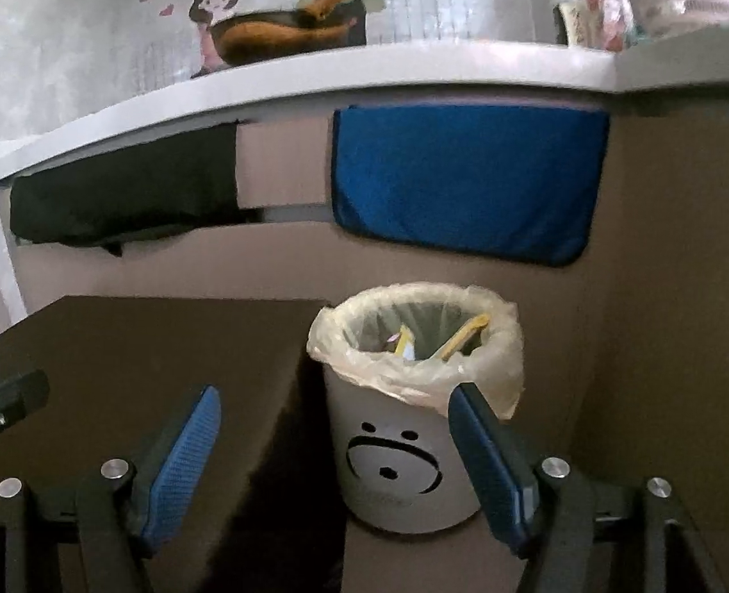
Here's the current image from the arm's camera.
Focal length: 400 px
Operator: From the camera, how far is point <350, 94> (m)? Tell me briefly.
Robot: Point <350, 94> sits 0.482 m from the camera.
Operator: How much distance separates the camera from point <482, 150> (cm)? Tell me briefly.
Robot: Along the camera's viewing axis, point <482, 150> is 47.4 cm out.
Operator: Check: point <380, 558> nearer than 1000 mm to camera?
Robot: Yes
